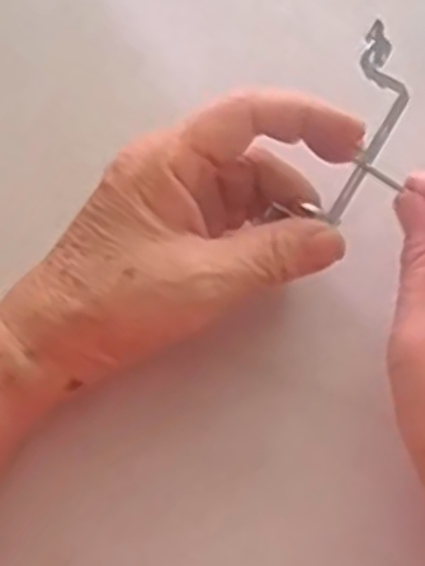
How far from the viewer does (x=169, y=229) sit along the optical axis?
351 mm

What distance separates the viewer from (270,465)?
0.387 metres

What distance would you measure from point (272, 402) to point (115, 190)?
0.111 m

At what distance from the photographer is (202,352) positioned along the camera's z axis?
403 millimetres

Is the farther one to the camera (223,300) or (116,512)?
(116,512)

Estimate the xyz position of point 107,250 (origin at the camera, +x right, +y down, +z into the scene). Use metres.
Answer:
(-0.038, -0.012, 0.349)

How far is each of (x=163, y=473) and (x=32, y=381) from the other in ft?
0.227

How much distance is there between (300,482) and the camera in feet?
1.260

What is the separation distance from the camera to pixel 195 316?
35.1cm

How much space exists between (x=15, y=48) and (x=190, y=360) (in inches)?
7.46

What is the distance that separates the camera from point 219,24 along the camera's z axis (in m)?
0.475

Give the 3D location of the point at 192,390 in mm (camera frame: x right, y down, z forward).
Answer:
(-8, 44, 398)

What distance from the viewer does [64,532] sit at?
385mm

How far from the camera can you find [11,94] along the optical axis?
0.467 meters

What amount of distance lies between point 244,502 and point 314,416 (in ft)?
0.142

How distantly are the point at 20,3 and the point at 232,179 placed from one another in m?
0.169

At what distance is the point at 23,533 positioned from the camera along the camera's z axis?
0.384 metres

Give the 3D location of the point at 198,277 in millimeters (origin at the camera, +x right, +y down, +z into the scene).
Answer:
(-5, -2, 346)

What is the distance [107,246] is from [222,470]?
10.5 centimetres
